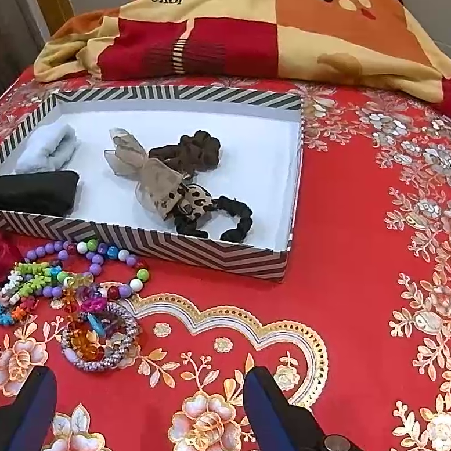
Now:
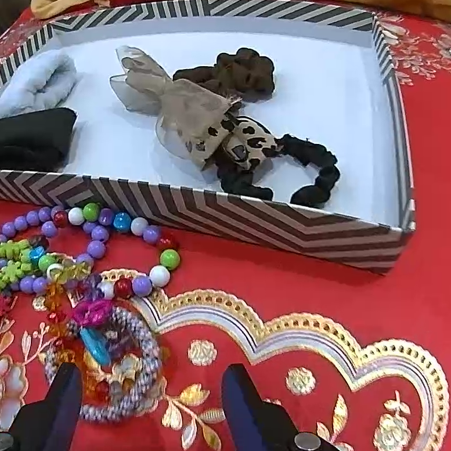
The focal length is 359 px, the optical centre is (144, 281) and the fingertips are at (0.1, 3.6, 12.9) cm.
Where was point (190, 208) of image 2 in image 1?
[156, 243]
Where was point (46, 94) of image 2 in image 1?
[55, 157]
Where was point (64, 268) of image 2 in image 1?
[75, 279]
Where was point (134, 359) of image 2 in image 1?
[119, 334]
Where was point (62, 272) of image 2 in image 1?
[75, 281]
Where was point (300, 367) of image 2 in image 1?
[223, 337]
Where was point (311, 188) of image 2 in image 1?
[234, 230]
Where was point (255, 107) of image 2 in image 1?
[204, 175]
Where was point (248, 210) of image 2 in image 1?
[191, 244]
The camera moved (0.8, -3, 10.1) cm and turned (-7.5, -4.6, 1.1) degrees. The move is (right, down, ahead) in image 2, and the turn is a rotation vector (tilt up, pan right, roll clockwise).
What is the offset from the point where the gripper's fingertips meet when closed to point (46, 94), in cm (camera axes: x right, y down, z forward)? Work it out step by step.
Same point in image 1: (55, 157)
Lens distortion: too large to triangulate
Depth by eye ~ 25.2 cm
Right of the camera ~ -7.8 cm
Down from the camera ~ -15.0 cm
Offset = (right, down, depth) - fingertips = (-7.8, -15.0, 25.2) - (0.1, 3.6, 12.9) = (-7.9, -18.6, 12.3) cm
If I closed now, would that point be between the fingertips? no
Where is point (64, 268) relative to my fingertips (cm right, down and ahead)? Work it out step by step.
Same point in image 1: (75, 279)
Lens distortion: small
Corrected for the turn = (75, 279) rotated by (7.5, 4.6, -1.1) degrees = (104, 233)
Shift in x = 104 - 64 = 40 px
Pixels from centre = 104 - 144 = -40 px
Depth = (focal length * move right - pixels from centre * move ahead) / shift = (359 * 0.8 - (-40) * 10.1) / 40 = (287.2 - (-404)) / 40 = 691.2 / 40 = 17.3 cm
Right of the camera = (x - centre x) * depth / focal length = (64 - 144) * 17.3 / 359 = -3.9 cm
Down from the camera = (y - centre y) * depth / focal length = (268 - 281) * 17.3 / 359 = -0.6 cm
Offset = (right, down, depth) - fingertips = (-3.9, -0.6, 17.3) - (0.1, 3.6, 12.9) = (-4.0, -4.2, 4.4) cm
If I closed now, would that point be between the fingertips? no
